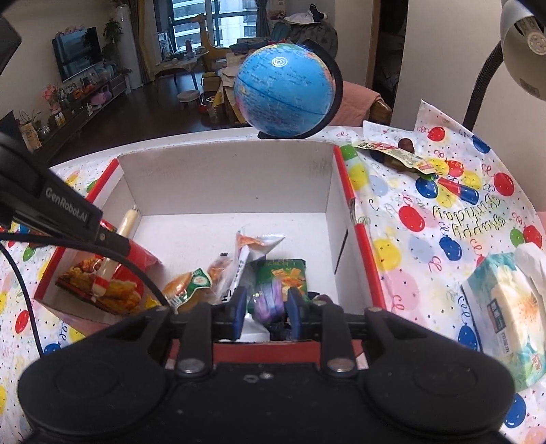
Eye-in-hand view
What is the Euclidean distance between the surface at [371, 399] and the blue globe near [285, 91], in cm? Just the number.
29.7
What depth does the camera see the wrapper near [396, 155] at, in cm? Just the number.
38.6
How do the surface at [54, 307] and the blue globe near [285, 91] compare, which is closer to the camera?
surface at [54, 307]
Report the depth value at the surface at [129, 141]. Use cm. Just the number.
209.3
Can you estimate how far the surface at [54, 307] is from the wrapper near [396, 155], in cm? Just the number.
51.4
